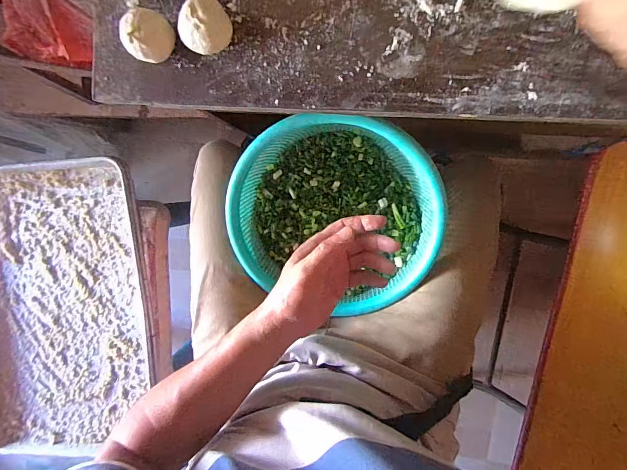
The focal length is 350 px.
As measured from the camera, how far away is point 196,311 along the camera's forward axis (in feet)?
1.75

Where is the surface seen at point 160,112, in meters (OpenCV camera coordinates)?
(-0.325, -0.260, 0.745)

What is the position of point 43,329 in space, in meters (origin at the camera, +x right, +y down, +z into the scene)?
(-0.601, 0.210, 0.793)

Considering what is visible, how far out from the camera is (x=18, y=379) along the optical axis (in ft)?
2.73

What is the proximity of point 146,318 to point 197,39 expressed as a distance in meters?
0.57

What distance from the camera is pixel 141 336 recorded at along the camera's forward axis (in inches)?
28.91

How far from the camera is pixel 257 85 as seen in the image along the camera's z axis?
0.36 metres

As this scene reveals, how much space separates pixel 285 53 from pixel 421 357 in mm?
406

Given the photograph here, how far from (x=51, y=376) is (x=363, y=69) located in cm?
93.5

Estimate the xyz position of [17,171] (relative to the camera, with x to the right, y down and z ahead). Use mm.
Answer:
(-610, -132, 730)

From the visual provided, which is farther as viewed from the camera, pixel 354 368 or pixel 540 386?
pixel 540 386

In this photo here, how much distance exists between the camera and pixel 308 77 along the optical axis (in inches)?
13.98

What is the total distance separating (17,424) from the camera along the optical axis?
0.85 meters

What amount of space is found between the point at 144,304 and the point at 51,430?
0.42m

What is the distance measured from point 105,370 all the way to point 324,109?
2.468ft

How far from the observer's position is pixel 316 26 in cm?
34.8

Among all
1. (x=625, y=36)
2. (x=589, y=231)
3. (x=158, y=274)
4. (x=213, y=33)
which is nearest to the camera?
(x=625, y=36)

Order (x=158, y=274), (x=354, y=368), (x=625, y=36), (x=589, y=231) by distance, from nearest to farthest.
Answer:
1. (x=625, y=36)
2. (x=354, y=368)
3. (x=589, y=231)
4. (x=158, y=274)

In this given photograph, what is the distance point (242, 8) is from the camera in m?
0.36

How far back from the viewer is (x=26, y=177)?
73.5 centimetres

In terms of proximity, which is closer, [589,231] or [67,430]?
[589,231]

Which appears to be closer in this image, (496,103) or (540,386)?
(496,103)

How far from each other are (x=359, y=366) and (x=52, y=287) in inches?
28.00
